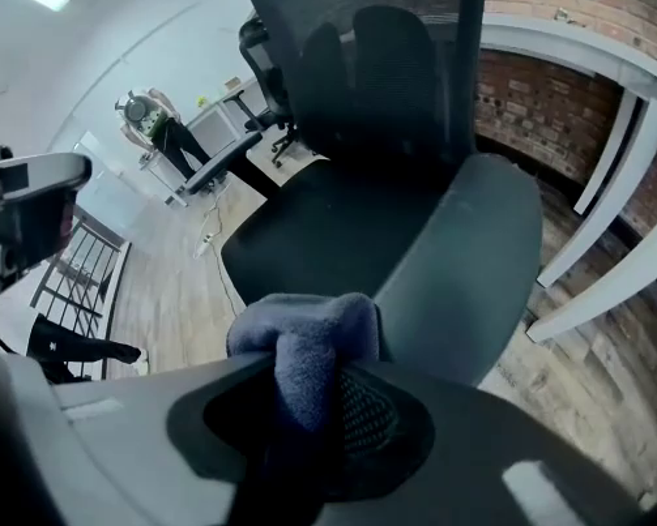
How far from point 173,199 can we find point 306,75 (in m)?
3.363

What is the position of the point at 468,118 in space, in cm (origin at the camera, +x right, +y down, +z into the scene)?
(20.5, -20.3, 21.5)

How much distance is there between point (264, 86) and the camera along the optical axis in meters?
1.020

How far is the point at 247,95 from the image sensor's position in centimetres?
215.4

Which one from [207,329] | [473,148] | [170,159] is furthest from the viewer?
[170,159]

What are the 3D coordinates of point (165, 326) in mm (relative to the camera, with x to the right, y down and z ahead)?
(-1211, 497, 1166)

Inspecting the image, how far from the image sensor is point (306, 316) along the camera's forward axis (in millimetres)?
96

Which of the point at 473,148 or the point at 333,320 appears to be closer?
the point at 333,320

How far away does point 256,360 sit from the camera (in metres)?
0.083

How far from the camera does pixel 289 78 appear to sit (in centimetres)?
37.1

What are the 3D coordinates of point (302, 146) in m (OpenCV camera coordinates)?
(-0.228, -1.089, 1.673)

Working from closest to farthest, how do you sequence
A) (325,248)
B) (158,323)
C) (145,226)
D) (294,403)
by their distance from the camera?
(294,403)
(325,248)
(158,323)
(145,226)

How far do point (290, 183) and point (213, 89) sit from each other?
2.814 m

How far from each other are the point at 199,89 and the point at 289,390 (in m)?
3.326

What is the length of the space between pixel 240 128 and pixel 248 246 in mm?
2570

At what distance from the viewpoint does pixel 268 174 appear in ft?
5.376

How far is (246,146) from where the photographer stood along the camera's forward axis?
43.6 centimetres

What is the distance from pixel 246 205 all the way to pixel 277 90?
91.2cm

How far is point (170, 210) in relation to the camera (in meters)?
2.335

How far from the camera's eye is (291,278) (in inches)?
15.67

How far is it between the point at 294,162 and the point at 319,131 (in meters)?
1.254

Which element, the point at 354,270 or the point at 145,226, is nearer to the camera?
the point at 354,270

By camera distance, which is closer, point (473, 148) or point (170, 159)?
point (473, 148)
